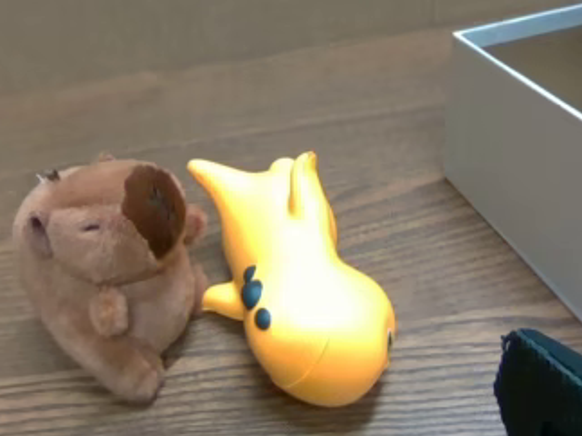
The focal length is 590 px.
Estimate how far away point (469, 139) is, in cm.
34.9
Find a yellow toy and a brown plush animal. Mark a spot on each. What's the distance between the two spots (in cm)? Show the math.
Yellow toy: pixel (316, 312), depth ≈ 23.5 cm
Brown plush animal: pixel (109, 224), depth ≈ 24.6 cm
Difference across the image ≈ 9.2 cm
Depth difference = 24.6 − 23.5 = 1.1 cm
Total distance = √(difference across the image² + depth difference²) = √(9.2² + 1.1²) = 9.3 cm
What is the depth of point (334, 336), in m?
0.231
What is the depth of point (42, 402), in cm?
28.5
